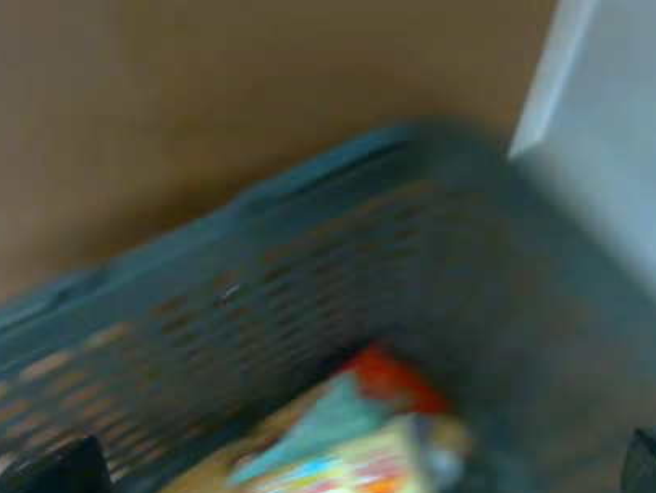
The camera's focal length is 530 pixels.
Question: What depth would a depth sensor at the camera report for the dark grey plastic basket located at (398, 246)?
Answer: 39.1 cm

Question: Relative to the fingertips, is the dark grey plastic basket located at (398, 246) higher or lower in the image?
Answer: higher

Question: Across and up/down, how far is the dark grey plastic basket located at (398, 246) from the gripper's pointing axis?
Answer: 2.0 cm to the right and 7.9 cm down

